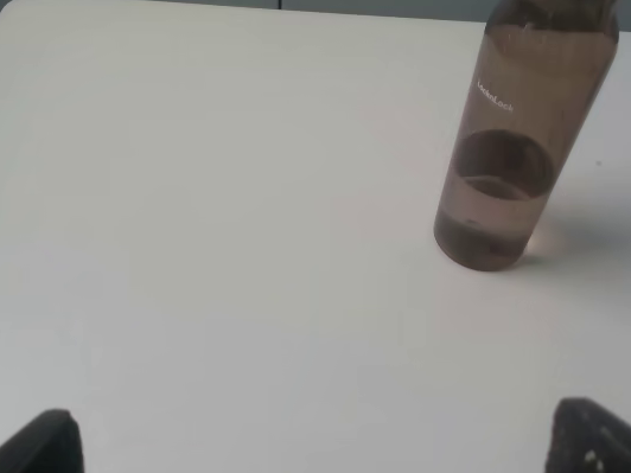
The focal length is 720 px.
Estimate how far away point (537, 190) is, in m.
0.412
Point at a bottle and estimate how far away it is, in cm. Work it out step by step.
Location: (518, 122)
Opposite edges: (467, 95), (580, 128)
Size in pixels = sqrt((580 - 467)**2 + (128 - 95)**2) = 118 px
Actual size ~ 6.0 cm
Depth = focal length * actual size / size in pixels = 720 * 6.0 / 118 = 36.6 cm
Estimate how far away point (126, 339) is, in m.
0.415
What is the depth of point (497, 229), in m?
0.434
